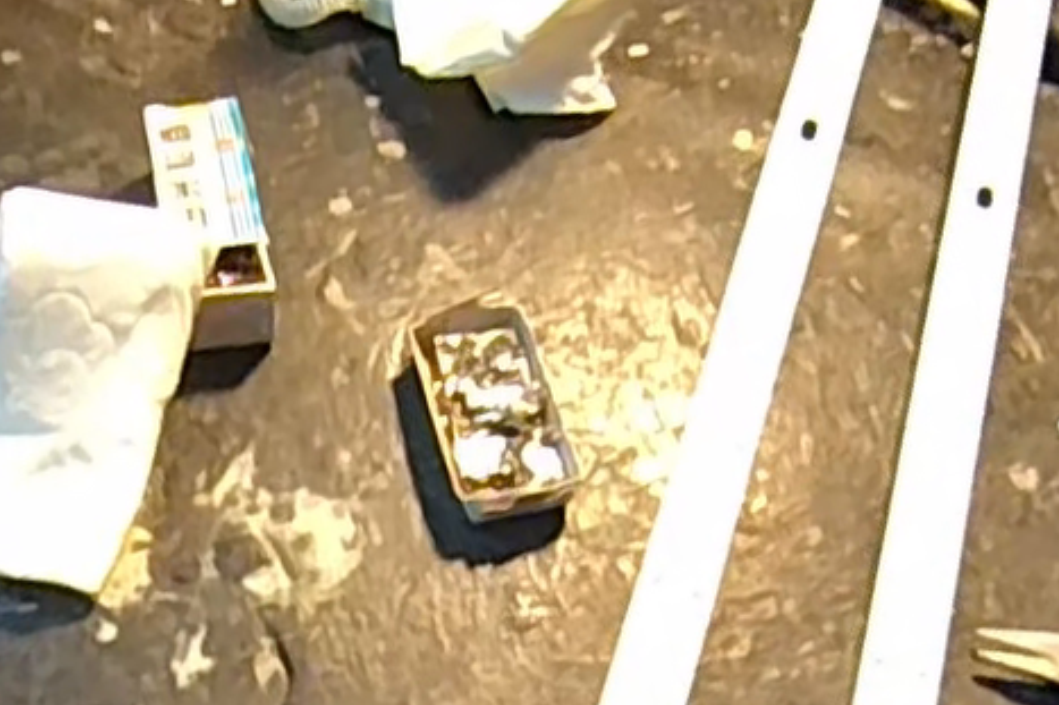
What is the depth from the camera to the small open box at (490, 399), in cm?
30.1
